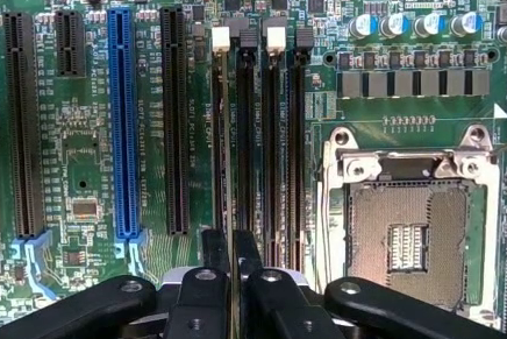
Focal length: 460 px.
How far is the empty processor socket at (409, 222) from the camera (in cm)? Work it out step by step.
Actual size ≈ 7.6 cm
Edge pixels: (318, 222), (497, 223)
Size in the image = √((497 − 318)² + (223 − 222)²) = 179 px
Distance = focal length × actual size / size in the image = 460 × 7.6 / 179 = 19.5 cm
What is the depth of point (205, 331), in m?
0.09
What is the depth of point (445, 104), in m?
0.19
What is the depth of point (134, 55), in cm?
18.3
